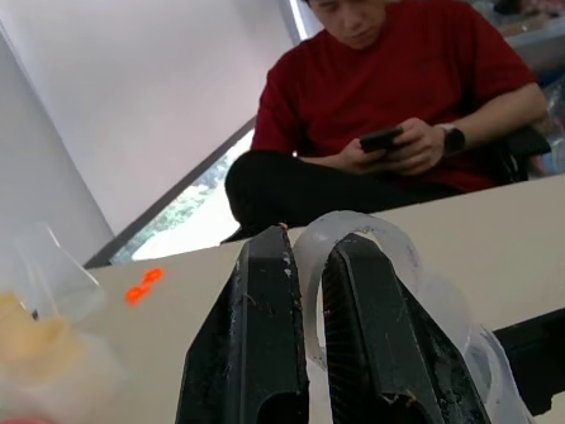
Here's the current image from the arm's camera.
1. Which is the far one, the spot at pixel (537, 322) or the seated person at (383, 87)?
The seated person at (383, 87)
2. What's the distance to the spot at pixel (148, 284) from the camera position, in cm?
Around 63.7 centimeters
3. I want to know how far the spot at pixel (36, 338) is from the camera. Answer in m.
Around 0.440 meters
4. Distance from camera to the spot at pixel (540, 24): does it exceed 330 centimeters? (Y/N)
N
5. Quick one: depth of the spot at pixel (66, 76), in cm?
Around 94.1 centimeters
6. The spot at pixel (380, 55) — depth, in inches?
Around 41.1 inches
